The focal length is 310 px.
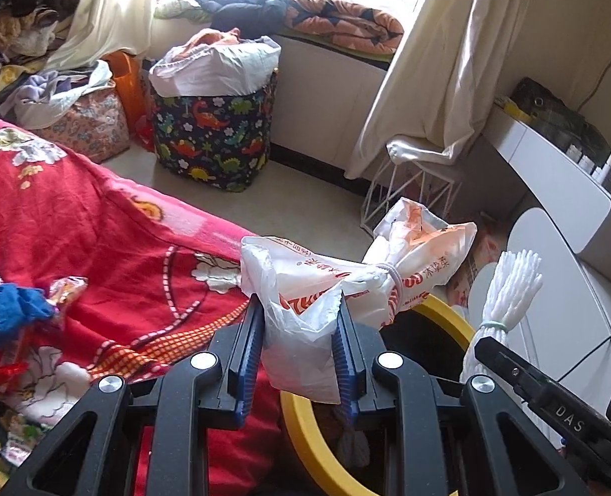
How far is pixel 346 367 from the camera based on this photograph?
8.2 cm

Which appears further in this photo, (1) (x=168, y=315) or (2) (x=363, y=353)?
(1) (x=168, y=315)

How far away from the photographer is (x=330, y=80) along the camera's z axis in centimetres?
123.3

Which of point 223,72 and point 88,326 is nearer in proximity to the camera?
point 88,326

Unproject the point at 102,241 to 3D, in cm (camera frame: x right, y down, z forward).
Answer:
(-21.5, -0.4, 27.6)

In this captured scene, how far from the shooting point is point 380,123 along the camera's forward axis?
1.143m

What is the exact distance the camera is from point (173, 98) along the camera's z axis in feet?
3.160

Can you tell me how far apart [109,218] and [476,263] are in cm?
113.5

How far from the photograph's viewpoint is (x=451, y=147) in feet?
3.318

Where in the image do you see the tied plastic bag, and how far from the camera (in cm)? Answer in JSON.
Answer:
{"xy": [343, 282], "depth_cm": 12.3}

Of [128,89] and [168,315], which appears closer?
[168,315]

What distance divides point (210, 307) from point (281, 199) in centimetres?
109.3

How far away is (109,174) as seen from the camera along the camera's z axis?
0.386 meters

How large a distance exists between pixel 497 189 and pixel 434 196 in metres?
0.403

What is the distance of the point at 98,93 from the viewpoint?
994mm

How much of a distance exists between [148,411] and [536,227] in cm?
81.9

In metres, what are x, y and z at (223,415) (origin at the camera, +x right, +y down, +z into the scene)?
(-0.020, 0.042, 0.066)

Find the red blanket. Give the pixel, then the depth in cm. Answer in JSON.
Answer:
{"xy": [103, 232], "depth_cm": 27.8}

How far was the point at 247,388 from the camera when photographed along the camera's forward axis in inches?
3.07
